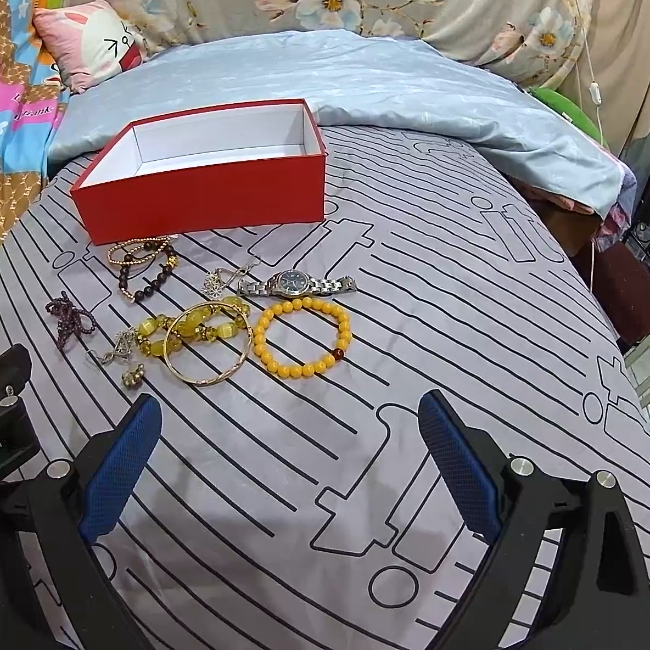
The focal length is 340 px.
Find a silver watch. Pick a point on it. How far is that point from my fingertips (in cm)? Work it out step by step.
Where the fingertips would meet: pixel (293, 399), depth ≈ 12.9 cm
Silver watch: pixel (290, 284), depth ≈ 24.3 cm
Forward = object depth - fingertip depth = 24.3 - 12.9 = 11.4 cm
Right of the fingertips ≈ -0.2 cm
Down from the fingertips ≈ -5.2 cm
Straight-line distance = sqrt(forward^2 + right^2 + down^2) = sqrt(11.4^2 + (-0.2)^2 + (-5.2)^2) = 12.5 cm
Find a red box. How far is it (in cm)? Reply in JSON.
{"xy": [244, 163], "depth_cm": 24.9}
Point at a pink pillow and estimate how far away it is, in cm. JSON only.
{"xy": [91, 46], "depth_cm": 64.7}
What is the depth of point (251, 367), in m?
0.212
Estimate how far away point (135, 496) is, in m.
0.155
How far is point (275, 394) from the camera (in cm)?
19.9
